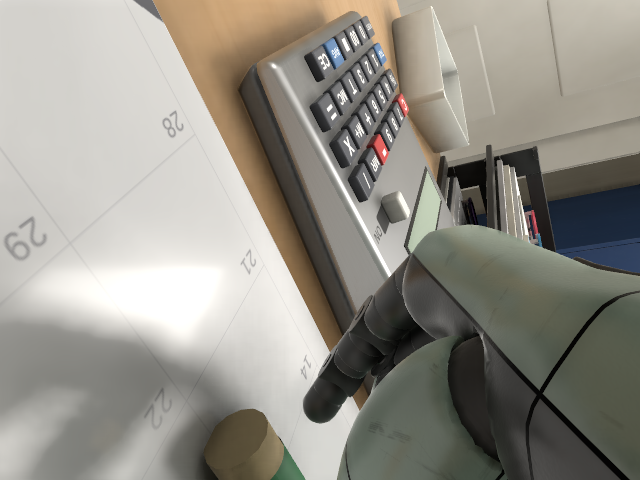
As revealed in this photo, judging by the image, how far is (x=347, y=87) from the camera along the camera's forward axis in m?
0.281

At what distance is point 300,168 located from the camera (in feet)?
0.815

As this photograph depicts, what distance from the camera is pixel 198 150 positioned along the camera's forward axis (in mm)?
197

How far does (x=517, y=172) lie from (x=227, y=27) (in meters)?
0.586

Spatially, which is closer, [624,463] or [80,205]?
[624,463]

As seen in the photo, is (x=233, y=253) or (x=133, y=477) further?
(x=233, y=253)

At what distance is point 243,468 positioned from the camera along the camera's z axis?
160 mm

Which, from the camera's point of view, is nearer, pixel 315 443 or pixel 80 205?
pixel 80 205

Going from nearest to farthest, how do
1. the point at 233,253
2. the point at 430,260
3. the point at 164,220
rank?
1. the point at 430,260
2. the point at 164,220
3. the point at 233,253

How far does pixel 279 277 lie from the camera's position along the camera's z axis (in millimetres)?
237

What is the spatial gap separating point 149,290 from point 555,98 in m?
1.593

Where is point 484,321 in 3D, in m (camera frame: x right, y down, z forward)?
(0.029, 0.014, 0.087)

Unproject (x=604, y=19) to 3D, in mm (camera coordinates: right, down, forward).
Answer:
(767, -594, 1342)

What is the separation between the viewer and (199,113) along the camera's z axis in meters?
0.202

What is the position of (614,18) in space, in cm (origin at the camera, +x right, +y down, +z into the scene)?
(79.0, -59.4, 133.5)

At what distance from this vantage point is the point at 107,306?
0.144 m

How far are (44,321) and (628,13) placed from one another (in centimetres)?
161.3

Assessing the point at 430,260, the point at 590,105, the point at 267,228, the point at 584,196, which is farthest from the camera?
the point at 584,196

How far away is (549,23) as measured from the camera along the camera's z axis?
1.383 m

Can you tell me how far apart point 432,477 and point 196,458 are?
0.107 metres

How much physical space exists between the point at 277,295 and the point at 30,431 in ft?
0.414

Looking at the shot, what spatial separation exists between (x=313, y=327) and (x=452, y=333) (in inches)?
6.49

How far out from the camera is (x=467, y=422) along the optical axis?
83 mm
